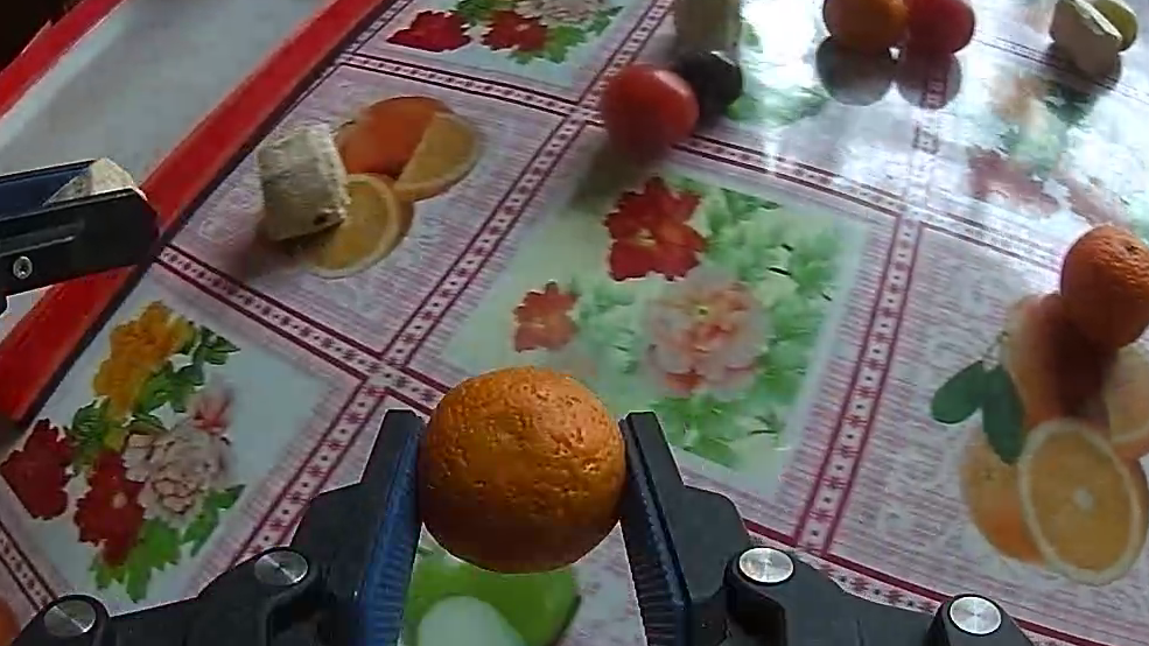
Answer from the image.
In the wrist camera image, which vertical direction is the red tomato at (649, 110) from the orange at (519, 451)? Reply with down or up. Up
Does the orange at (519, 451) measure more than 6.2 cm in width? No
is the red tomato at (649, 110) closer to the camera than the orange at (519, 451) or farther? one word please Farther
